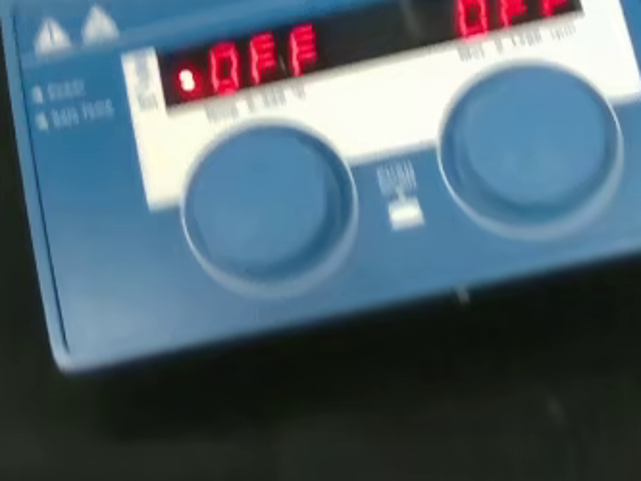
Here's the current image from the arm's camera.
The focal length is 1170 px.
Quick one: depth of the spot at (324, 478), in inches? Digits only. 11.1
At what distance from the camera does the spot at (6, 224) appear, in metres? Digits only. 0.327
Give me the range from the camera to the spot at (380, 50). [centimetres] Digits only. 28.1
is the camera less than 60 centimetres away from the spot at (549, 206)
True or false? True
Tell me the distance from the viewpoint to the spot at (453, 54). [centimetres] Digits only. 27.8
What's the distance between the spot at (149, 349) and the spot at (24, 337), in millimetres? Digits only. 56
